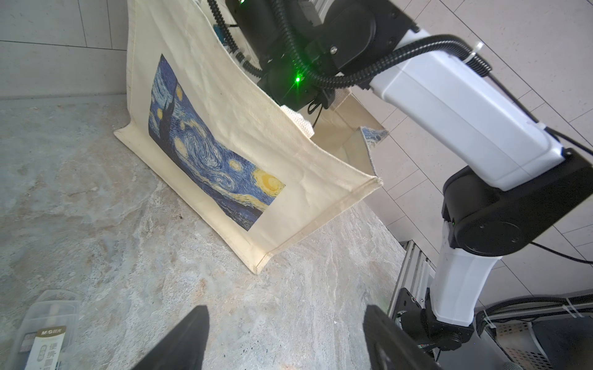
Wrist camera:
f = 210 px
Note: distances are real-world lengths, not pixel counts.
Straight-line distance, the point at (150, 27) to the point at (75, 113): 0.250m.
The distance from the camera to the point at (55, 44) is 0.329m.
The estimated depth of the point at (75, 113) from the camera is 0.360m.
